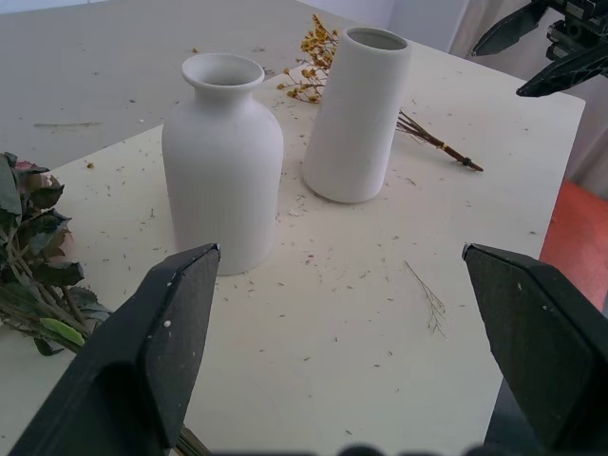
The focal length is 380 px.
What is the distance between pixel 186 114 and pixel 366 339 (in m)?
0.18

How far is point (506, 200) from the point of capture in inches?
15.52

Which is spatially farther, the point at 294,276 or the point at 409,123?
the point at 409,123

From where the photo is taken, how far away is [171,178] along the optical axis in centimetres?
22.4

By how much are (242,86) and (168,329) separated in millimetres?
160

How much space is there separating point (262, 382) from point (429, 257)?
0.17 meters

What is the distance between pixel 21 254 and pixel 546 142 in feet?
1.93

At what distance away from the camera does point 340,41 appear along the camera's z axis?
0.28 m

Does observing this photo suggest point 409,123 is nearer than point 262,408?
No

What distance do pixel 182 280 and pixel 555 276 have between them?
7.5cm

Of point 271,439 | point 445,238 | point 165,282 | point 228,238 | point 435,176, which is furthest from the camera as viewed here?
point 435,176

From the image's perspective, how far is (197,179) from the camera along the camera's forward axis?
0.702ft

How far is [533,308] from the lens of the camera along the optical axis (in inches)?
2.89

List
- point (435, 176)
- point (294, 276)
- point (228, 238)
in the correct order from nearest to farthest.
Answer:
1. point (228, 238)
2. point (294, 276)
3. point (435, 176)

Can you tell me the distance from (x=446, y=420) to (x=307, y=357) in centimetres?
9.1

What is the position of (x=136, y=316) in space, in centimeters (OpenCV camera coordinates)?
(-2.9, 1.5, 6.5)

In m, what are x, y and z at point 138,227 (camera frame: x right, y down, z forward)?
(-0.132, -0.002, 0.295)

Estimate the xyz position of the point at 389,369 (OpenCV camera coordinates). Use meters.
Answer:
(0.054, 0.090, 0.241)

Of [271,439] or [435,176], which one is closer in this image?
[271,439]

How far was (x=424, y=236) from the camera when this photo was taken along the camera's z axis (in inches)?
13.24

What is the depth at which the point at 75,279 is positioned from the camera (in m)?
0.20

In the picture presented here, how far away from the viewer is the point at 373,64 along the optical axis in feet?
0.87

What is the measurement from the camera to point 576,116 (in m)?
0.59
